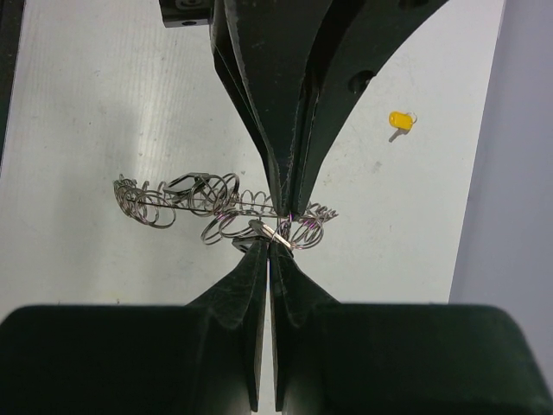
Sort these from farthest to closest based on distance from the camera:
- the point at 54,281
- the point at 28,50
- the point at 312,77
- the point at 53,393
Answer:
the point at 54,281
the point at 28,50
the point at 312,77
the point at 53,393

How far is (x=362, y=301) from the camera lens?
0.526m

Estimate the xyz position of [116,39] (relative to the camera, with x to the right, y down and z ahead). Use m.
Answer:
(-0.148, -0.156, 0.314)

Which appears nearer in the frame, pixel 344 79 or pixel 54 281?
pixel 344 79

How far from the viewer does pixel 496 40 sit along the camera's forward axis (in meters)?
0.632

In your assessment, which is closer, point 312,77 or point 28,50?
point 312,77

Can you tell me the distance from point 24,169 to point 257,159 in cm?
22.7

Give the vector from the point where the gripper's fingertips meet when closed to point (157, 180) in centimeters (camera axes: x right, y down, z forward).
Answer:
(-11.7, -4.5, 19.9)

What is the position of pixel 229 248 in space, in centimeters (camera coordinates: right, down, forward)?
(-5.3, 4.9, 39.9)

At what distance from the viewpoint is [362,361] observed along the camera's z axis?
3.0 centimetres

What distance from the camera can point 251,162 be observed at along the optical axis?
40.1 cm

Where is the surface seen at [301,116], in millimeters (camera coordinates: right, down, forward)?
(9, -29, 111)

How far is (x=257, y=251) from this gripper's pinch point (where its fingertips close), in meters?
0.022

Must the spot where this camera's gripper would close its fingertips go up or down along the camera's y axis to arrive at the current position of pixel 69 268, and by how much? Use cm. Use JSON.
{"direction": "down", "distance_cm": 3.9}

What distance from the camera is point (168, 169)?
353mm

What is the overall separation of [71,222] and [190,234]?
0.115 metres

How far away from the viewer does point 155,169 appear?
34.6 cm

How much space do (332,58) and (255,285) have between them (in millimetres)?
64

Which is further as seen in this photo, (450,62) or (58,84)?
(450,62)

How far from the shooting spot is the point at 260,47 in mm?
77

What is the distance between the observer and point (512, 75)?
2.051 ft

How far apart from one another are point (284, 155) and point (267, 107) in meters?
0.027

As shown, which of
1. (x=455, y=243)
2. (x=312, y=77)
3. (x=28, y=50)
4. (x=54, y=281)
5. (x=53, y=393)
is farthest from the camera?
(x=455, y=243)

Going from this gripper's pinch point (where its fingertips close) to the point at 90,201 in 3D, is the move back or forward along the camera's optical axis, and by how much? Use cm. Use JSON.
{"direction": "forward", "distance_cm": 17.0}

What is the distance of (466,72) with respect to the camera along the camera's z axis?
595mm

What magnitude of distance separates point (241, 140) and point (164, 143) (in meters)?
0.087

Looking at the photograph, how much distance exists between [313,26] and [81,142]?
11.87 inches
